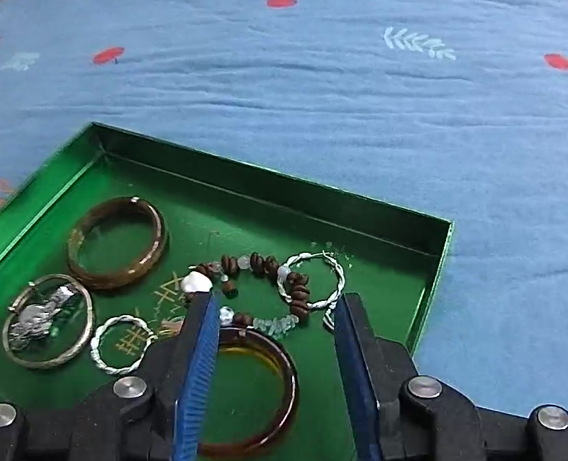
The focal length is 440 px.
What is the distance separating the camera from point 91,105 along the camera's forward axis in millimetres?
425

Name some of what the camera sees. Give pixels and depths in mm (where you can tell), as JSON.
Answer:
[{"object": "green tray", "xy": [415, 309]}, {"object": "twisted silver ring", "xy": [123, 345]}, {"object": "beaded bracelet", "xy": [259, 281]}, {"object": "silver watch", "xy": [40, 316], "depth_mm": 246}, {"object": "brown bangle", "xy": [118, 243]}, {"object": "amber bangle", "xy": [259, 405]}]

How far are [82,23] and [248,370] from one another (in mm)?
646

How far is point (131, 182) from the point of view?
335mm

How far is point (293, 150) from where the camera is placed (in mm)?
349

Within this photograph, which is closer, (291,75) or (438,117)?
(438,117)

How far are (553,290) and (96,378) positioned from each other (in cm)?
28.5

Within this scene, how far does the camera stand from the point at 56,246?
0.297 meters

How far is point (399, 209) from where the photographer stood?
253mm

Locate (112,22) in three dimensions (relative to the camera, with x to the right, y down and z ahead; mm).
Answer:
(-269, -320, 588)

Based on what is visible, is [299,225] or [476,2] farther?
[476,2]

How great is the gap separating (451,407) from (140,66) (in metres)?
0.498

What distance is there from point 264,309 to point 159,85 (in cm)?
29.6

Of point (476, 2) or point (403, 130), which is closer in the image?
point (403, 130)

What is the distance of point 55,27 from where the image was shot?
61.8cm

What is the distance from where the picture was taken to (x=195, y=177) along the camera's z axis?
32.5 cm

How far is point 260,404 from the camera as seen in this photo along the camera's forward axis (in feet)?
0.711

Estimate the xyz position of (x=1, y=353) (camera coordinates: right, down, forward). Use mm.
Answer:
(-186, 87, 239)
